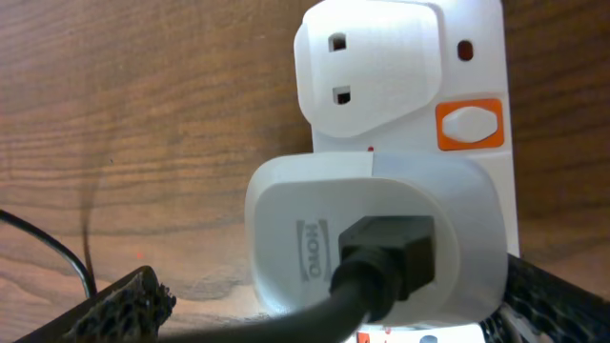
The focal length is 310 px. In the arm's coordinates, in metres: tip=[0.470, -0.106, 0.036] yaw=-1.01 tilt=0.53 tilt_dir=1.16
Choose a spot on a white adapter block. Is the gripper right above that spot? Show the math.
White adapter block: at (315, 191)
Going straight down, the gripper lands at: (301, 283)
Error right in the picture ≈ 0.008 m
Error up in the picture ≈ 0.029 m
Picture right, in the arm's axes = (cos(yaw), sin(yaw)) = (cos(-1.01), sin(-1.01)) = (0.532, -0.847)
Picture up, in the arm's axes = (-sin(yaw), cos(yaw)) = (0.847, 0.532)
Move = error right × picture right + error up × picture up = 0.008 × (0.532, -0.847) + 0.029 × (0.847, 0.532) = (0.029, 0.009) m
New position = tip + move = (0.470, -0.106) + (0.029, 0.009) = (0.499, -0.097) m
Length of the move = √(0.029² + 0.009²) = 0.030 m
Lined up (within 0.02 m)? 0.030 ≥ 0.02, so no
